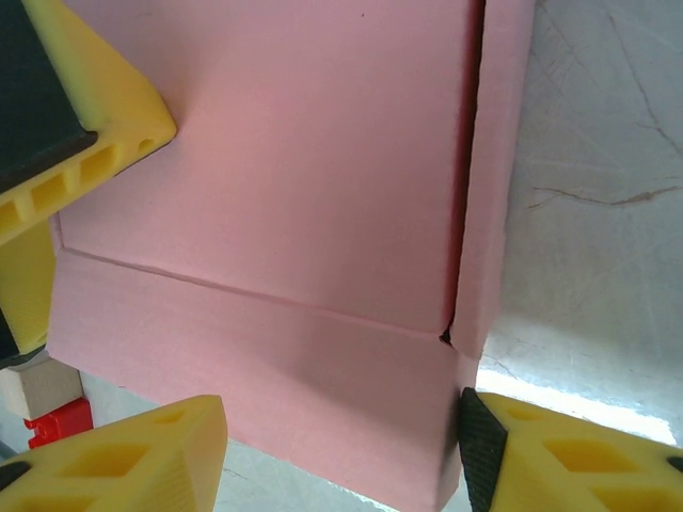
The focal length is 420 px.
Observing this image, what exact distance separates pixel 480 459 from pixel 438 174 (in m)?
0.056

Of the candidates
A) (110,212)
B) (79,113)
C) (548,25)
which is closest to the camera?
(79,113)

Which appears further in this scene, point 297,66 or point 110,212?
point 110,212

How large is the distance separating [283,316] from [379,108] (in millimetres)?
52

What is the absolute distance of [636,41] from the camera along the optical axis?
0.303 ft

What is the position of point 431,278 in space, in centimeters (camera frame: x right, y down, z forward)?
(1.9, 0.4, 8.5)

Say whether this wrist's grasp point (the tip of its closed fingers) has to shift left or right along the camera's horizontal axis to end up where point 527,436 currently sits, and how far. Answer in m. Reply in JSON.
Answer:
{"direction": "right", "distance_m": 0.030}

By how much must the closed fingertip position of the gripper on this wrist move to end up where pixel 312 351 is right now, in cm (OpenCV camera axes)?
(-0.7, -1.3, 0.6)

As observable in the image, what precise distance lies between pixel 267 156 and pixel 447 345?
0.059 metres

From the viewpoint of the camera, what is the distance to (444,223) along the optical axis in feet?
0.274

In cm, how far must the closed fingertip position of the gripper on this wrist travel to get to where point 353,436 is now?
1.1

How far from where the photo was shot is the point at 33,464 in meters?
0.063

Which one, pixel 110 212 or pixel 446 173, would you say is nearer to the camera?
pixel 446 173

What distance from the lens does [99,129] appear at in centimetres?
8.1

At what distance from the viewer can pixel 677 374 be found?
0.331 feet

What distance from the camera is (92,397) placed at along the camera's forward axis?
24.8 cm

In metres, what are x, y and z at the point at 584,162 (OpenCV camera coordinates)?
(0.061, -0.023, 0.102)

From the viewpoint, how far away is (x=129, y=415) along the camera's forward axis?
231mm

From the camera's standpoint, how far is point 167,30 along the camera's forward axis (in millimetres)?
107

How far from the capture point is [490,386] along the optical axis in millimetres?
125

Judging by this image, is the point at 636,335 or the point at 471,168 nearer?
the point at 471,168

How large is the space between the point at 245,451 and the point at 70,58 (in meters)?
0.166

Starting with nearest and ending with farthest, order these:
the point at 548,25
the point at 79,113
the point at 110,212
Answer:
the point at 79,113 < the point at 548,25 < the point at 110,212

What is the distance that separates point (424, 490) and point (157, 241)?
93 mm

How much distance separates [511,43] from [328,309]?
64 millimetres

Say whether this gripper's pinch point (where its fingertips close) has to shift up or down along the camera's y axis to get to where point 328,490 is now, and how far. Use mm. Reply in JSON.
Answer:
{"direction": "down", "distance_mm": 58}

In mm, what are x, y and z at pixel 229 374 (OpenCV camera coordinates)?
(-29, 31, 112)
